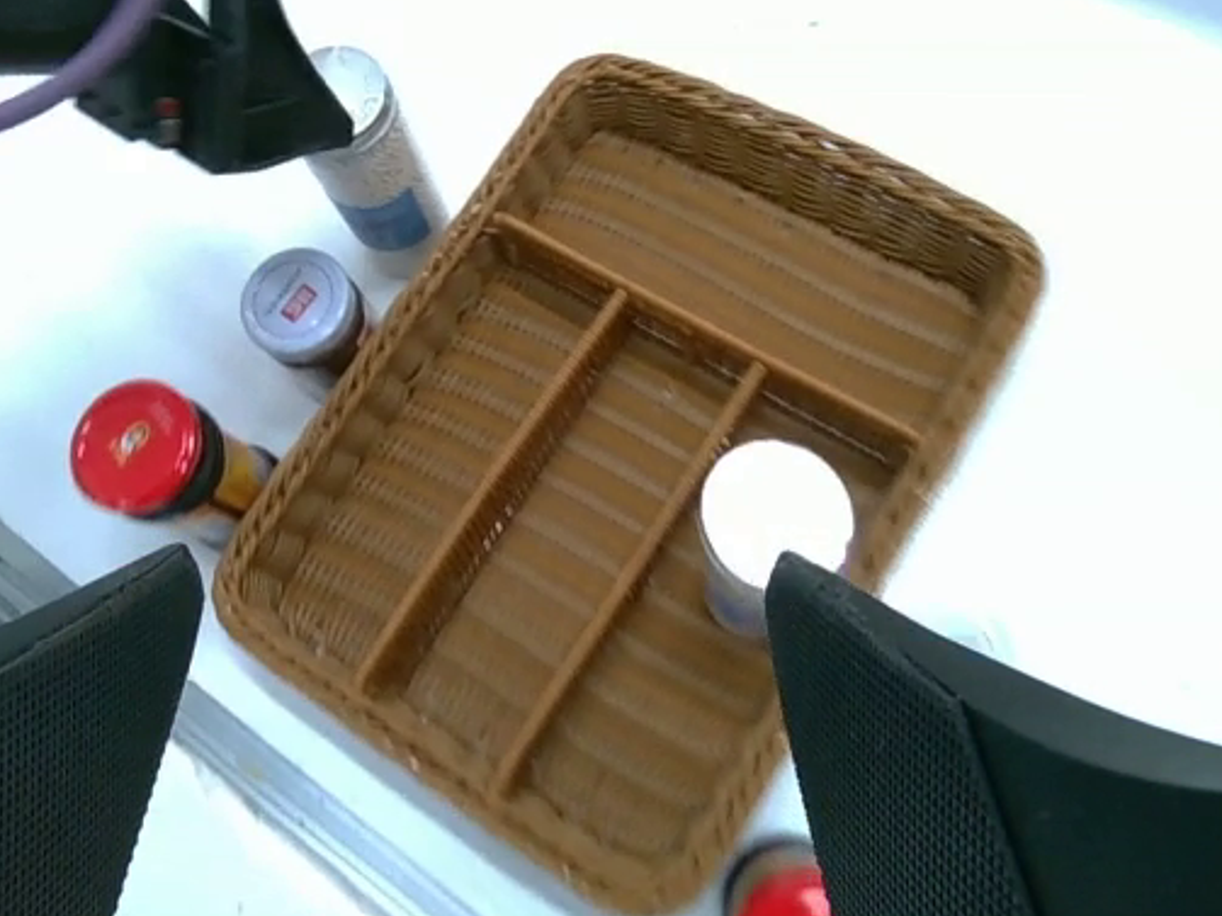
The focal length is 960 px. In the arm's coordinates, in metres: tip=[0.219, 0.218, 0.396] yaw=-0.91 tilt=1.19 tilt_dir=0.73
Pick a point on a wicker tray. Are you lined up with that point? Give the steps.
Wicker tray: pixel (679, 275)
Going straight down, the gripper lands at: (636, 699)
Error right in the image ≈ 0.032 m
Error up in the image ≈ 0.243 m
Image right, in the arm's axes = (cos(yaw), sin(yaw)) = (cos(-0.91), sin(-0.91)) = (0.614, -0.790)
Image up, in the arm's axes = (-sin(yaw), cos(yaw)) = (0.790, 0.614)
Move = error right · image right + error up · image up = 0.032 · (0.614, -0.790) + 0.243 · (0.790, 0.614) = (0.212, 0.124) m
Goal = tip + move = (0.219, 0.218) + (0.212, 0.124) = (0.431, 0.342) m
Distance to move = √(0.212² + 0.124²) = 0.246 m
Lined up (within 0.02 m)? 0.246 ≥ 0.02, so no
